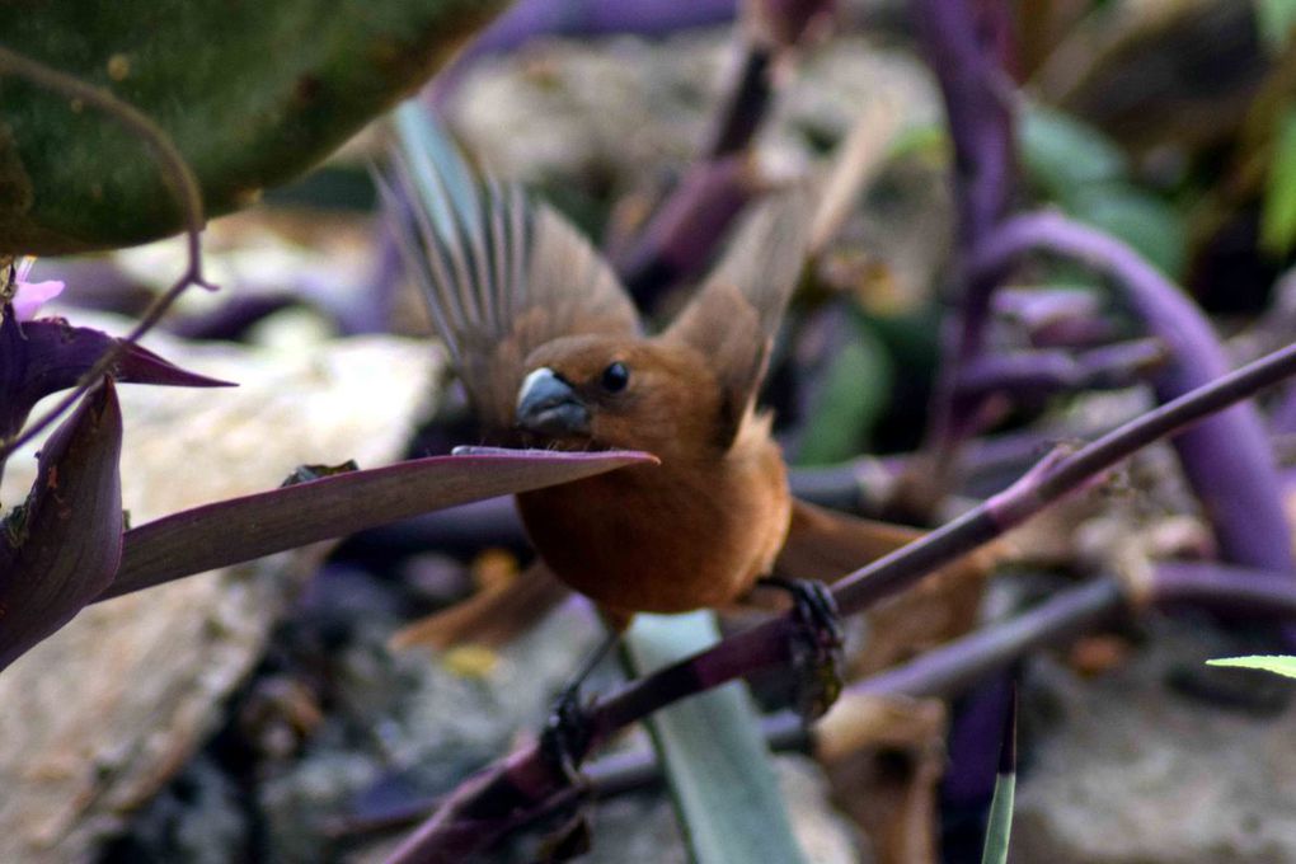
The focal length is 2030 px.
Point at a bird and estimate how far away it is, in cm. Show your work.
Location: (609, 381)
Opposite edges: (407, 113), (761, 576)
Size in pixels = √((761 - 407)² + (576 - 113)²) = 583 px
Actual size ≈ 10.5 cm
Depth = focal length × actual size / size in pixels = 2030 × 10.5 / 583 = 36.6 cm
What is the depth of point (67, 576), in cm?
26.6
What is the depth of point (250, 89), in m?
0.263
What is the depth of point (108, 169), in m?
0.264
